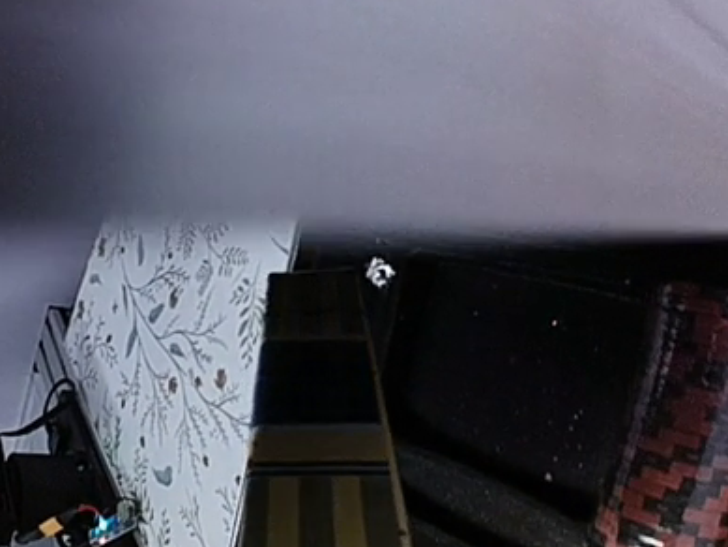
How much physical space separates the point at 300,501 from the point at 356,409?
0.021 m

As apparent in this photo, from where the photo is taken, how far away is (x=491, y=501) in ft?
0.667

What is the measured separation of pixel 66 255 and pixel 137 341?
0.213 metres

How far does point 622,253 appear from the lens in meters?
0.173

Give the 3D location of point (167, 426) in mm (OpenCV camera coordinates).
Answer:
(-124, 98, 386)

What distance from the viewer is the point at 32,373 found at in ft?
2.055

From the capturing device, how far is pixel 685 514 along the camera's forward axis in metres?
0.128

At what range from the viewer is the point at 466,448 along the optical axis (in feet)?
0.709

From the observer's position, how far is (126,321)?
45.3 centimetres

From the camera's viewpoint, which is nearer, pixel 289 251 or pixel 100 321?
pixel 289 251

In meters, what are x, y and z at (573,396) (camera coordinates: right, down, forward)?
(0.066, 0.038, 0.191)

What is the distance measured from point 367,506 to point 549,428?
0.434 ft

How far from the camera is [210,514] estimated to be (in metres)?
0.336

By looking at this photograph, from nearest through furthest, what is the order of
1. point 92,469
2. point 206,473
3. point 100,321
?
point 206,473
point 92,469
point 100,321

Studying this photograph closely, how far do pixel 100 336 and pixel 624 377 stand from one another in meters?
0.427

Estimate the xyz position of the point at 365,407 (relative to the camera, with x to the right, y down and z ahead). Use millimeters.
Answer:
(0, 21, 98)

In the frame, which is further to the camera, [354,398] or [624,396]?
[624,396]

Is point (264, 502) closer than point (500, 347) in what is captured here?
Yes

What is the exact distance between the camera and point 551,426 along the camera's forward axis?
0.641ft

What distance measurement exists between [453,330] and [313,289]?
0.345ft

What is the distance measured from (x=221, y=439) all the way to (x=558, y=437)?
0.679 ft

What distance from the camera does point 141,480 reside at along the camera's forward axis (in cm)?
40.1

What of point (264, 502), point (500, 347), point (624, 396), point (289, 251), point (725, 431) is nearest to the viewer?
point (264, 502)
